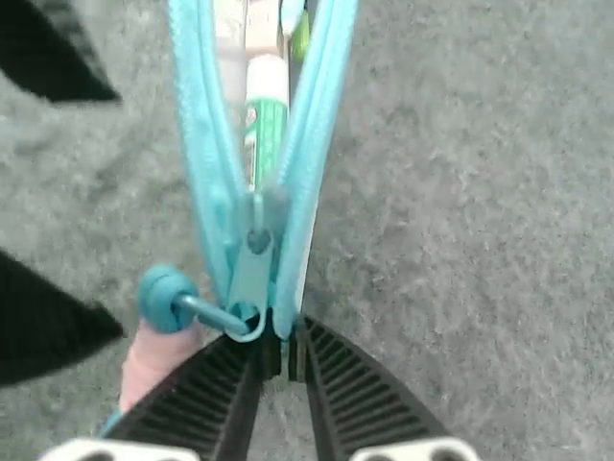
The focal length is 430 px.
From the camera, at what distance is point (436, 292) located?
0.23 m

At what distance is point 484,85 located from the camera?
268mm

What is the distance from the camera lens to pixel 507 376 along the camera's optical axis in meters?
0.23

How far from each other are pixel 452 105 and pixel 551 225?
3.62 inches

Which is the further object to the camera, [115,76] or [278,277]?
[115,76]

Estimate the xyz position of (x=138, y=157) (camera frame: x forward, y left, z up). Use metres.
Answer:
(0.205, 0.084, 0.035)

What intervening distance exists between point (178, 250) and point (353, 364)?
12.4 centimetres

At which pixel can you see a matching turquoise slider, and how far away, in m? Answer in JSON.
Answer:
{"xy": [252, 269], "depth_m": 0.115}

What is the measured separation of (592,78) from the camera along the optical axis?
29.4 cm

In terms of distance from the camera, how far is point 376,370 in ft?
0.33

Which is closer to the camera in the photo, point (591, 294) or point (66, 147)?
point (66, 147)

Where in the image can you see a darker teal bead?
[161, 287]

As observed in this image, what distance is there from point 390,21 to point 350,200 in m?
0.12

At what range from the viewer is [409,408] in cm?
8.9

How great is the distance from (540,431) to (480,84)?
19.9cm

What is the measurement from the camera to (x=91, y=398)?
179 millimetres

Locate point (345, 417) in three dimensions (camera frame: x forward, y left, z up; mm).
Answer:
(88, -6, -38)

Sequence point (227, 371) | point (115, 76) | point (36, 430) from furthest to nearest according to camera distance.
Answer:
point (115, 76) > point (36, 430) > point (227, 371)

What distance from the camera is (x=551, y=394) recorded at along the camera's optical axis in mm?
233
